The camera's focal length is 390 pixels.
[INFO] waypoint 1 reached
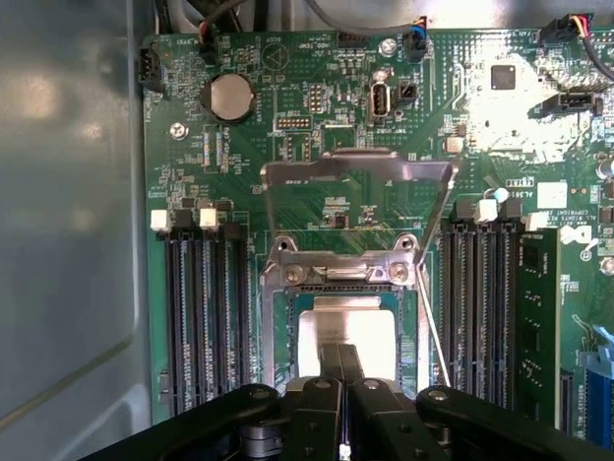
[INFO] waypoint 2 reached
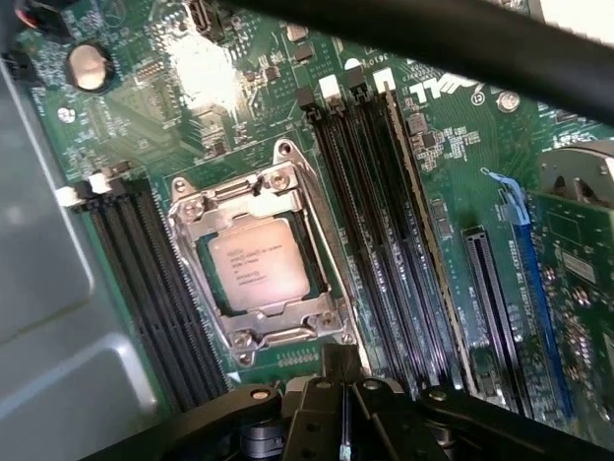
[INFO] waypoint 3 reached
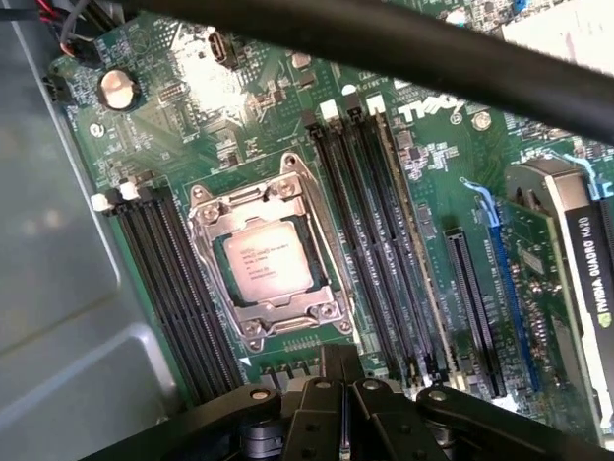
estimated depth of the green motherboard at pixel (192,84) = 8.1 inches
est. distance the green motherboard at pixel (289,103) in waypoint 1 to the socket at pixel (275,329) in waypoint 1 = 4.0 inches
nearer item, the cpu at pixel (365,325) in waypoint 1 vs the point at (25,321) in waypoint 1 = the point at (25,321) in waypoint 1
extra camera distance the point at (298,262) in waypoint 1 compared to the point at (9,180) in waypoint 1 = 2.8 inches
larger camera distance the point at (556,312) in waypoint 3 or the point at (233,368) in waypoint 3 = the point at (233,368) in waypoint 3
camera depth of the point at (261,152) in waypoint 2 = 7.0 inches
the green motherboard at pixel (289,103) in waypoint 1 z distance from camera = 6.9 inches
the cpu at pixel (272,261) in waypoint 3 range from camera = 8.2 inches
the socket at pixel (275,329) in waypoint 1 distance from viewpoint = 6.9 inches
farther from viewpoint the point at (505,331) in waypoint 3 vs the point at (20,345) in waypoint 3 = the point at (505,331) in waypoint 3
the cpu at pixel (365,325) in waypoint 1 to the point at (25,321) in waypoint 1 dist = 4.8 inches
